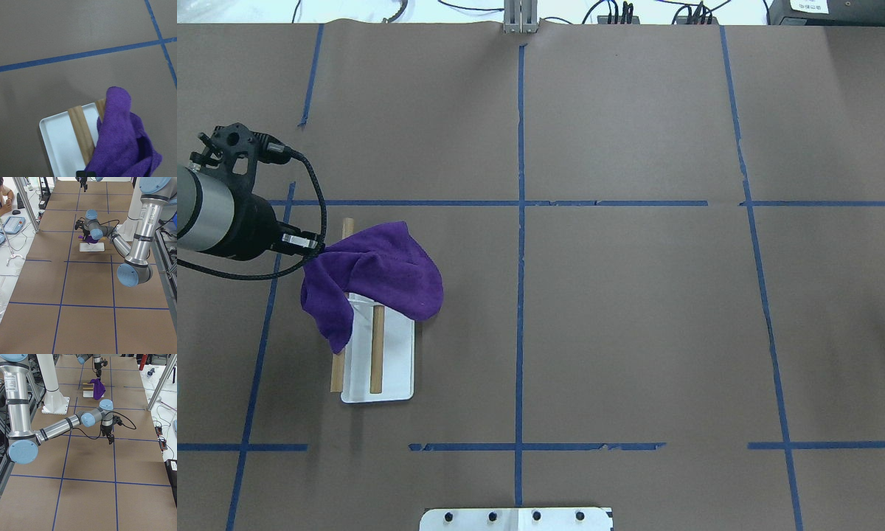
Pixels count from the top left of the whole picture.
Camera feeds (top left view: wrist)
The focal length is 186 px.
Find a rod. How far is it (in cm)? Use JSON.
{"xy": [81, 133], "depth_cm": 21.9}
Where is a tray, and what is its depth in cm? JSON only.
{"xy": [58, 141], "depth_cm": 30.4}
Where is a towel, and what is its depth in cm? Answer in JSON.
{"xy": [120, 145], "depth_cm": 19.6}
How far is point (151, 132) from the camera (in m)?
0.339
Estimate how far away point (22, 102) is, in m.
0.307
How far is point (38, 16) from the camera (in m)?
0.347
